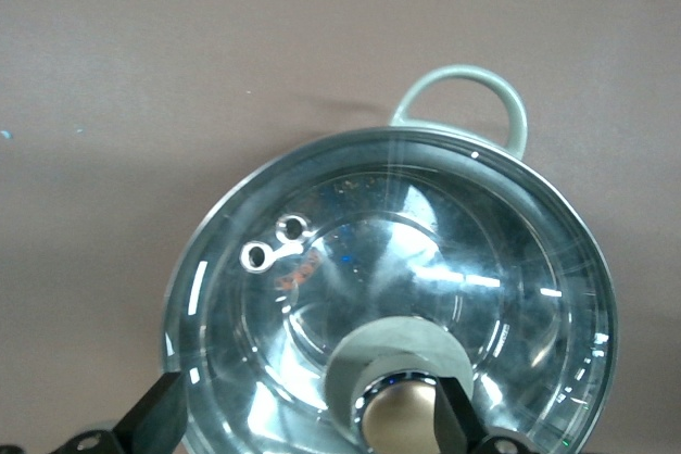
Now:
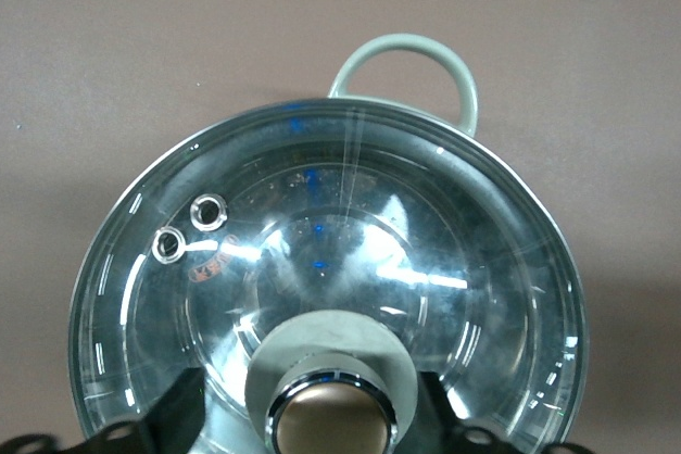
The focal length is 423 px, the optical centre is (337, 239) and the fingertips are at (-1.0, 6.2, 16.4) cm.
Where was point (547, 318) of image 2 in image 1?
[582, 320]
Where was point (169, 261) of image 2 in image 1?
[260, 271]
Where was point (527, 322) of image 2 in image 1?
[557, 320]
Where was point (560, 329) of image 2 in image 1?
[591, 329]
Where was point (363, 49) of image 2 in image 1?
[428, 79]
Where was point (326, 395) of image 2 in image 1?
[407, 390]
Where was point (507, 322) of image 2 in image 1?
[537, 318]
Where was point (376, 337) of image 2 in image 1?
[440, 340]
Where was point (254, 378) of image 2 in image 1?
[334, 376]
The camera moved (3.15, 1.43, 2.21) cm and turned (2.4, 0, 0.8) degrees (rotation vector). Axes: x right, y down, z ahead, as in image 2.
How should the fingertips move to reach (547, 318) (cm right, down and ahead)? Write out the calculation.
In image 1: (582, 320)
Lens distortion: small
Corrected for the turn = (582, 320) rotated by (-2.4, 0, -0.8) degrees = (585, 335)
Shift in x = 585 - 547 = 38 px
Pixels from centre = 585 - 337 = 248 px
Depth = (focal length × move right - pixels from centre × move ahead) / shift = (423 × 3.15 - 248 × 2.21) / 38 = (1332.45 - 548.08) / 38 = 784.37 / 38 = 20.6 cm
Right of the camera = (x - centre x) × depth / focal length = (547 - 337) × 20.6 / 423 = 10.2 cm
Down from the camera = (y - centre y) × depth / focal length = (318 - 239) × 20.6 / 423 = 3.8 cm
From the fingertips = (right, down, depth) - fingertips = (10.2, 3.8, 20.6) - (-1.0, 6.2, 16.4) = (11.2, -2.4, 4.2) cm
Between the fingers? no
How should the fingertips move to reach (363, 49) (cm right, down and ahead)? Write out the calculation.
In image 1: (428, 79)
Lens distortion: small
Corrected for the turn = (428, 79) rotated by (-2.4, 0, -0.8) degrees = (425, 98)
Shift in x = 425 - 363 = 62 px
Pixels from centre = 425 - 337 = 88 px
Depth = (focal length × move right - pixels from centre × move ahead) / shift = (423 × 3.15 - 88 × 2.21) / 62 = (1332.45 - 194.48) / 62 = 1137.97 / 62 = 18.4 cm
Right of the camera = (x - centre x) × depth / focal length = (363 - 337) × 18.4 / 423 = 1.1 cm
Down from the camera = (y - centre y) × depth / focal length = (49 - 239) × 18.4 / 423 = -8.3 cm
From the fingertips = (right, down, depth) - fingertips = (1.1, -8.3, 18.4) - (-1.0, 6.2, 16.4) = (2.1, -14.5, 2.0) cm
Between the fingers? no
